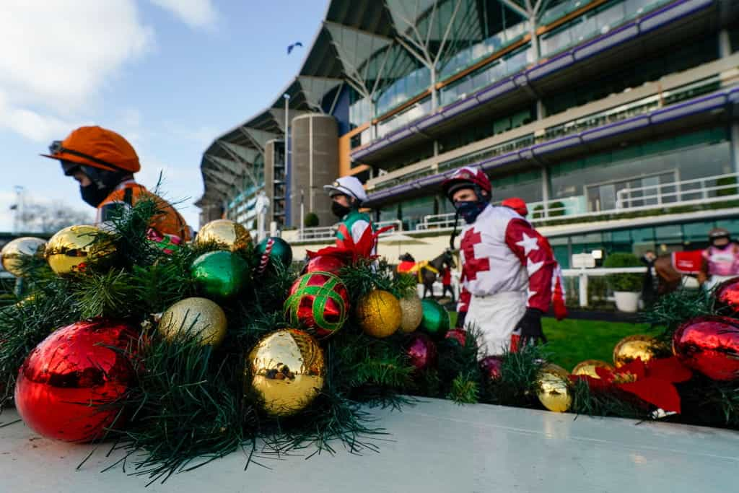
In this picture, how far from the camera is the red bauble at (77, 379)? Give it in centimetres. Its depth is about 48.6 centimetres.
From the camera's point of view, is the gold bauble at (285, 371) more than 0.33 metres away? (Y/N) Y
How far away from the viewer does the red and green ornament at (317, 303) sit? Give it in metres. 0.596 metres from the camera.
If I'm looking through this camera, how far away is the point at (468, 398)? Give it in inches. 28.7 inches or so.
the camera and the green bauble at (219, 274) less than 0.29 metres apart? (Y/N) N
